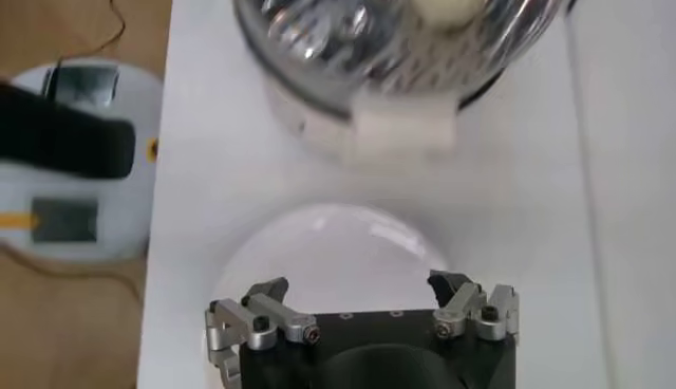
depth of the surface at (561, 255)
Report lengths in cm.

Approx. 48.2 centimeters

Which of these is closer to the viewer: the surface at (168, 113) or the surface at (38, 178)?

The surface at (168, 113)

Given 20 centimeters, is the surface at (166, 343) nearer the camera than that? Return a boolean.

False

